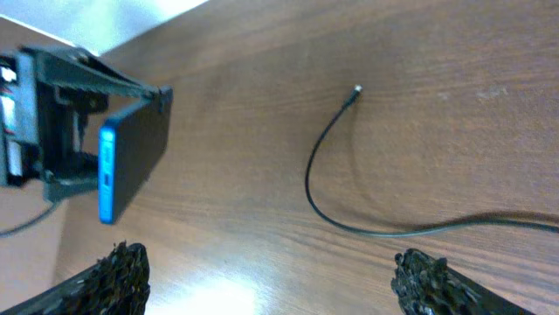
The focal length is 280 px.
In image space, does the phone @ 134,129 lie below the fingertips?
No.
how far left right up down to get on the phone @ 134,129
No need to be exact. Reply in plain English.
Jog 10 cm left and 0 cm up.
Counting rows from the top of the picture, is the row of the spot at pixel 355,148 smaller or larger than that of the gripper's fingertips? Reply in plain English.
The row number is smaller for the spot at pixel 355,148.
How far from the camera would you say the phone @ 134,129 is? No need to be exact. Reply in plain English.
I'd estimate 20 cm.
